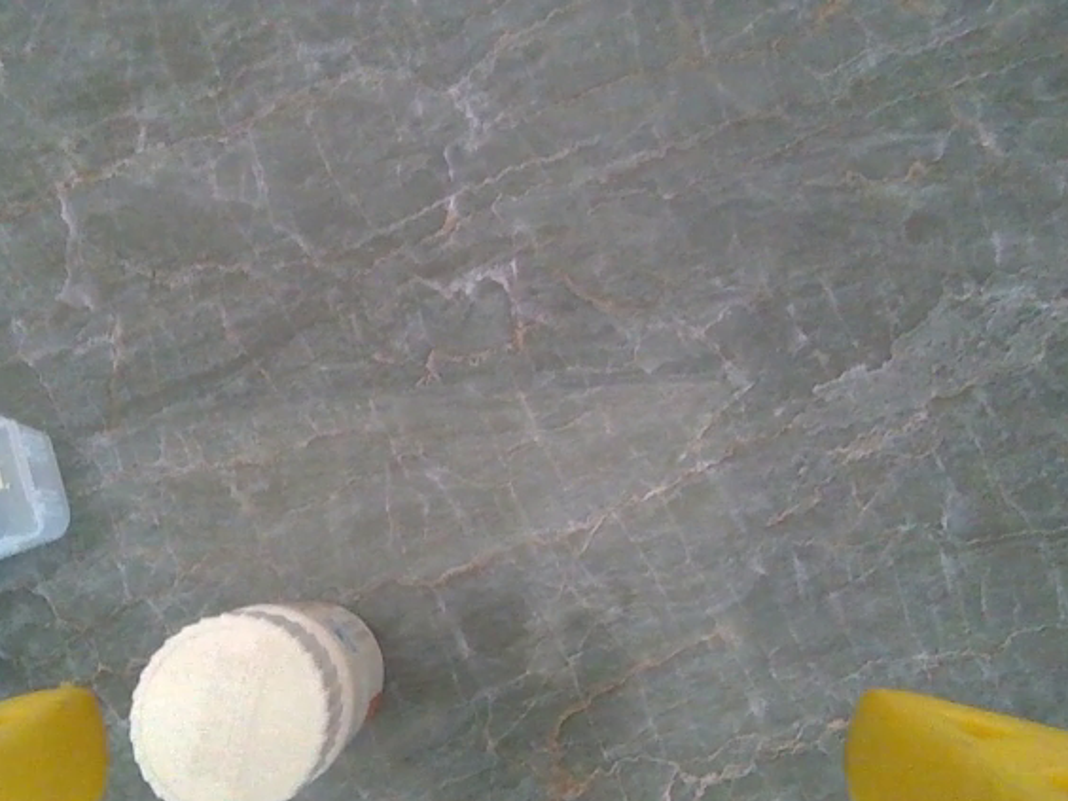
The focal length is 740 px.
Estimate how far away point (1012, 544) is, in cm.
23.6
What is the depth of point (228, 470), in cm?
24.2
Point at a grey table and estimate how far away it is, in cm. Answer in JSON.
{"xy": [658, 379], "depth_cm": 24.7}
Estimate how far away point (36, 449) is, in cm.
22.6
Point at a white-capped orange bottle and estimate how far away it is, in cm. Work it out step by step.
Position in the image: (249, 712)
Opposite edges: (192, 624), (316, 777)
Size in pixels = sqrt((316 - 192)**2 + (777 - 624)**2) = 197 px
Actual size ~ 4.0 cm
Depth = focal length * actual size / size in pixels = 740 * 4.0 / 197 = 15.0 cm
